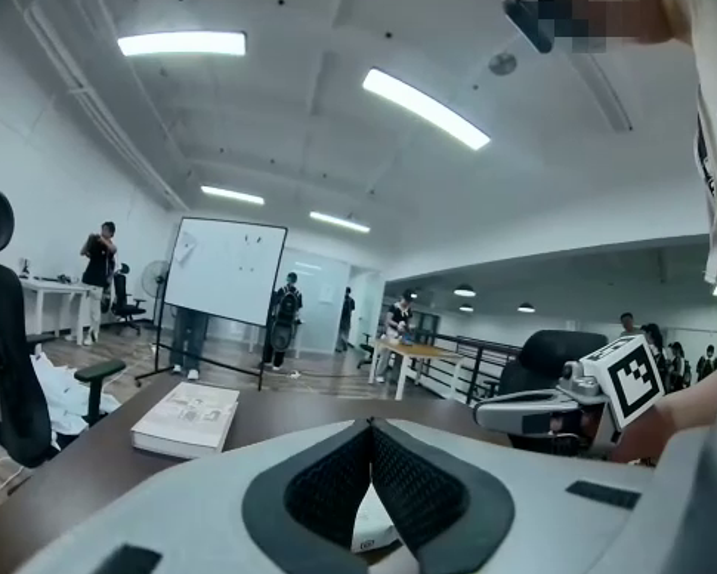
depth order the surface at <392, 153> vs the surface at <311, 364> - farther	the surface at <311, 364>
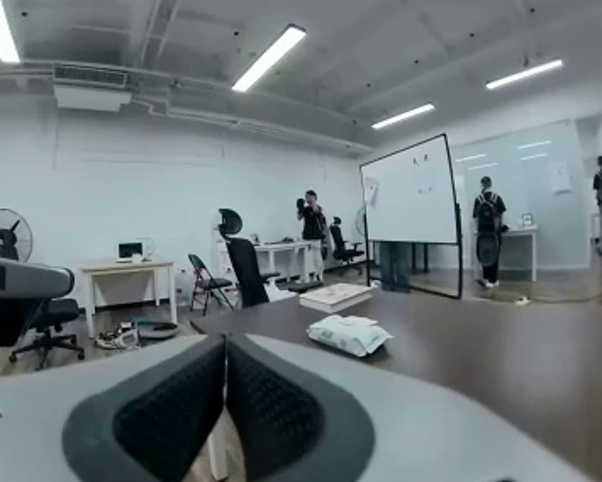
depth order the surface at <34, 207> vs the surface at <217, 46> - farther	the surface at <217, 46>
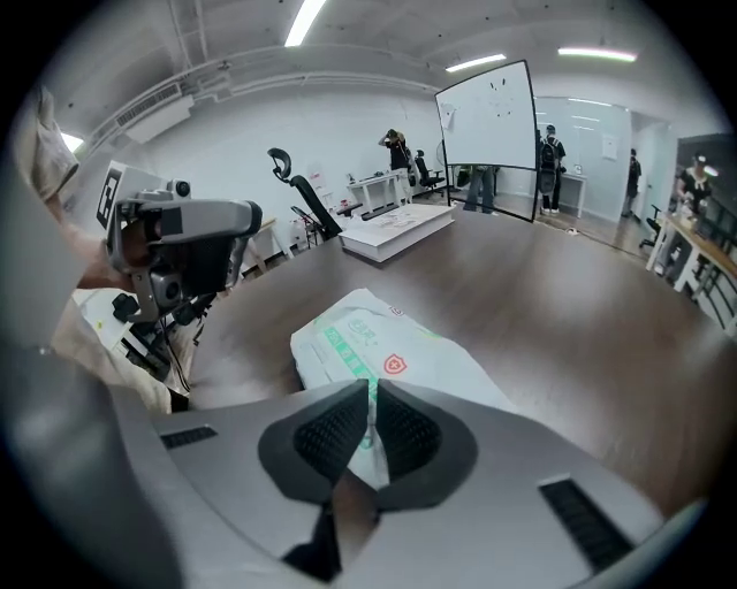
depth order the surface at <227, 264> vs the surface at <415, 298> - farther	the surface at <415, 298>
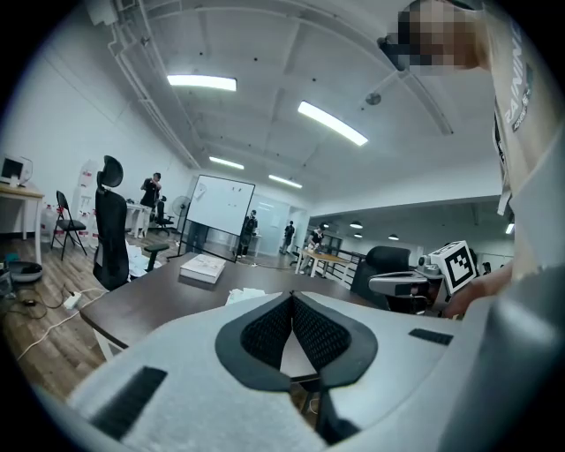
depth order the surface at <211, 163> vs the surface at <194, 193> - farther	the surface at <211, 163>
